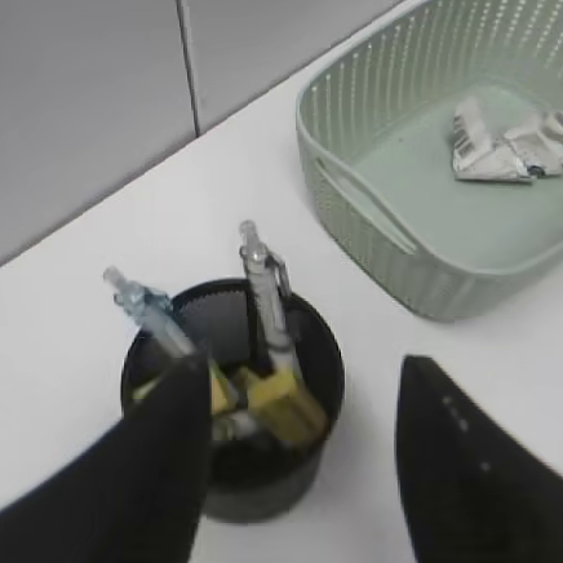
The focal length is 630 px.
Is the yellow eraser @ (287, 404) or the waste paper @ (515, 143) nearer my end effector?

The yellow eraser

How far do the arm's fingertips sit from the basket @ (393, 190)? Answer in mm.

Approx. 296 mm

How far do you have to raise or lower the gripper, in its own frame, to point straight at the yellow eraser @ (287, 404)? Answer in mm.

Down 68 mm

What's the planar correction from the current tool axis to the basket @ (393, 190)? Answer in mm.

Right 61 mm and down 44 mm

